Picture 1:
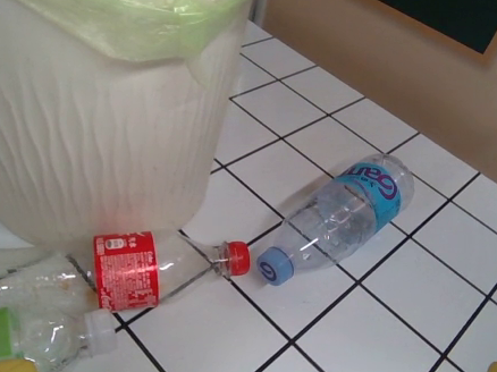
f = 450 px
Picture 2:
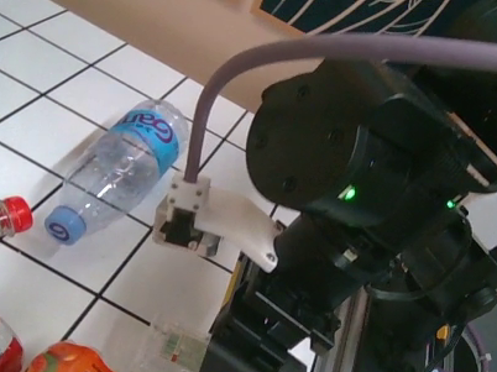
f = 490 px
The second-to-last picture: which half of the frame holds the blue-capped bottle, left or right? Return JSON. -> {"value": "right"}
